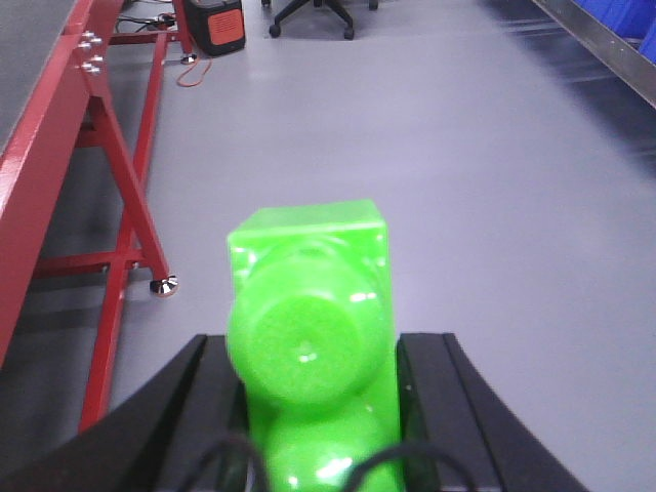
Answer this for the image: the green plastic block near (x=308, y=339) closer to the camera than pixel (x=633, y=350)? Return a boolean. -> true
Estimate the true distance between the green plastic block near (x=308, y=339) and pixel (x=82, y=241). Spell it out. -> one hundred seventy-four centimetres
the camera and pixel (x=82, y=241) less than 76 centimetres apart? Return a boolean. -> false
